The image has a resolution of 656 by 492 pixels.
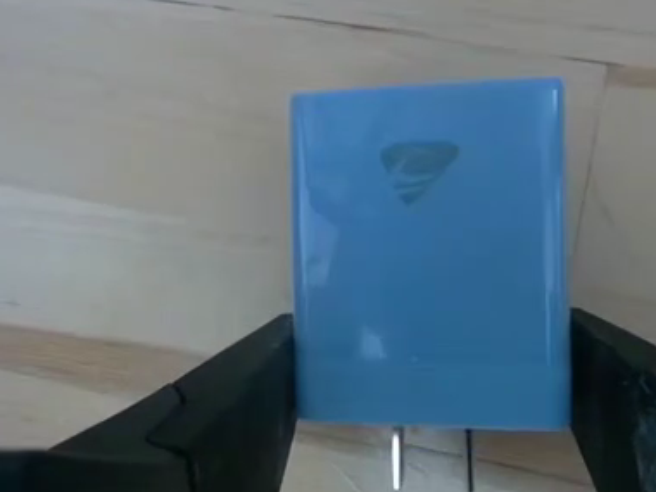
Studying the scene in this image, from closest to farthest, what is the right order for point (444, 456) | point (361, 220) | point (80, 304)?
1. point (361, 220)
2. point (444, 456)
3. point (80, 304)

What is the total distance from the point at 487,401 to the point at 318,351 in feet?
0.095

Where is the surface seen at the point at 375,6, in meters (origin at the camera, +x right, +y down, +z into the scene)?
(0.010, -0.051, 0.118)

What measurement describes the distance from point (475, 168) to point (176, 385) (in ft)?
0.180

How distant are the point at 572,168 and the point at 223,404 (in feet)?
0.264

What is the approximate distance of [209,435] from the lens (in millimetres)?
64

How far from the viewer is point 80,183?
0.138m

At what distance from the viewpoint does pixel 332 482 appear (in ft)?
0.405

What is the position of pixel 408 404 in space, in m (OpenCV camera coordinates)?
(0.013, 0.026, 0.092)

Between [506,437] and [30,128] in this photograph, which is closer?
[506,437]

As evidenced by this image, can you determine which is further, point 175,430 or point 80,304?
point 80,304

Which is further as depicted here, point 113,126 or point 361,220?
point 113,126

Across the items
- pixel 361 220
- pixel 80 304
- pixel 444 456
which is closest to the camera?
pixel 361 220

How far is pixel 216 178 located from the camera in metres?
0.129

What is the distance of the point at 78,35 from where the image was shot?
0.450 ft

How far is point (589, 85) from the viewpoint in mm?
106

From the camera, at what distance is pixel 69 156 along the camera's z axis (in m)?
0.139

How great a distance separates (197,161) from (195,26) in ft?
0.100

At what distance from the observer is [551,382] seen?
0.283 feet

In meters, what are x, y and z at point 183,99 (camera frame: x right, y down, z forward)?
(-0.032, -0.033, 0.130)

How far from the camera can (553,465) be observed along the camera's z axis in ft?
0.362

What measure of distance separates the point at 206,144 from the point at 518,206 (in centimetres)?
7.3
